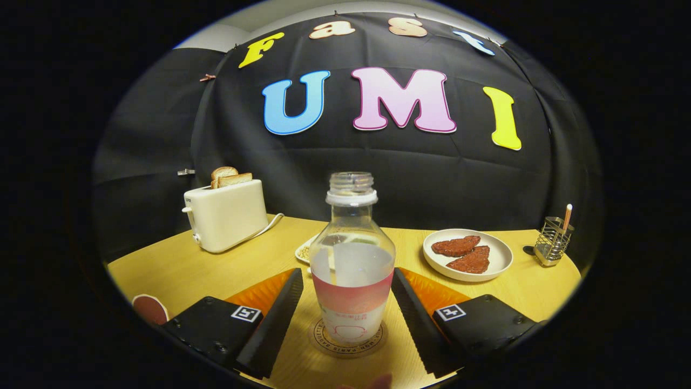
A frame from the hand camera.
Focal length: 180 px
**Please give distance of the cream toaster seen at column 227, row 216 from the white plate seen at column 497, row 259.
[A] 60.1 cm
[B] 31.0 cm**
A

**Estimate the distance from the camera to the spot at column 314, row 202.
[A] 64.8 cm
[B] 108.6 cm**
A

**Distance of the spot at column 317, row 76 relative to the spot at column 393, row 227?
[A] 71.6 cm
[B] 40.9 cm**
A

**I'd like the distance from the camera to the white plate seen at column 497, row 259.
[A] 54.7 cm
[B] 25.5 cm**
B

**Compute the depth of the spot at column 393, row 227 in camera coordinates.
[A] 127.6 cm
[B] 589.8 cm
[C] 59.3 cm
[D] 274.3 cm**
C

